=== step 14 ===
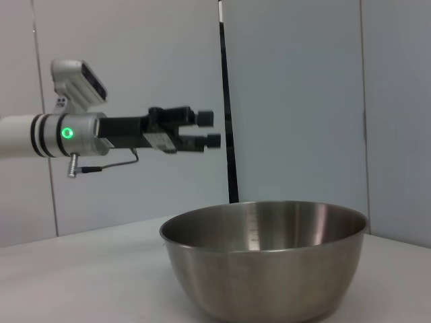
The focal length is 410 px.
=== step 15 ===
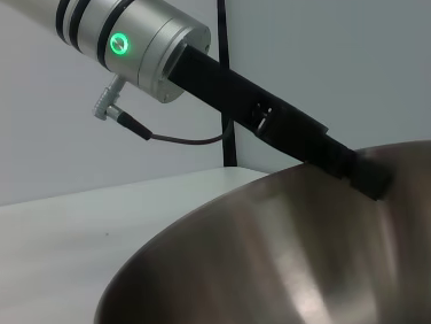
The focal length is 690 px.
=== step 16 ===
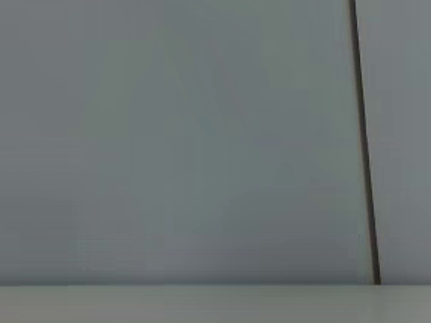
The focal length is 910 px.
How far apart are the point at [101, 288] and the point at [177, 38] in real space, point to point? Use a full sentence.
The point at [101, 288] and the point at [177, 38] sit about 16.1 cm from each other.
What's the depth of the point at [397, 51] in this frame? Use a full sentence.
From the viewpoint of this photo, the point at [397, 51] is 47.2 cm away.
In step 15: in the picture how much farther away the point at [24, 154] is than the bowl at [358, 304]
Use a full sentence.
Depth-wise, the point at [24, 154] exceeds the bowl at [358, 304] by 45.3 cm.
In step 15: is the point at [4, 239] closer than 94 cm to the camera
Yes.
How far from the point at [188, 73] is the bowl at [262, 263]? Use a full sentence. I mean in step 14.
As the crow flies, the bowl at [262, 263] to the point at [188, 73] is 66.4 cm.
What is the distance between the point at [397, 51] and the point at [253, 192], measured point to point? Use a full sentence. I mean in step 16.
The distance separating the point at [397, 51] and the point at [253, 192] is roughly 11.5 cm.
